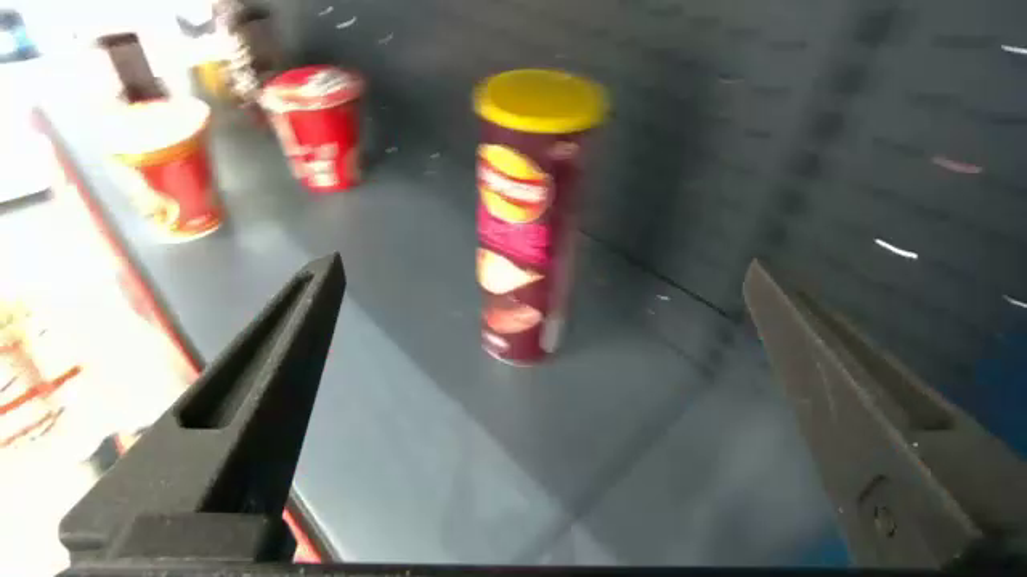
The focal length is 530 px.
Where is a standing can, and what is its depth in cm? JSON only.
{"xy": [530, 209], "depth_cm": 33.4}
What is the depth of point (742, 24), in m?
0.302
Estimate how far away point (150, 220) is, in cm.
55.8
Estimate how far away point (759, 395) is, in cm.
42.2
